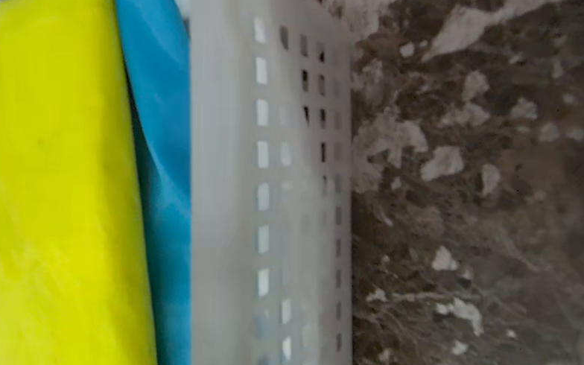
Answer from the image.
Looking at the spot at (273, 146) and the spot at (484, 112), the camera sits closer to the spot at (273, 146).
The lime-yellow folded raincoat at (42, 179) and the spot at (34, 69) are 1.5 in apart.
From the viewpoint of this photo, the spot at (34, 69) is 6.5 in away.
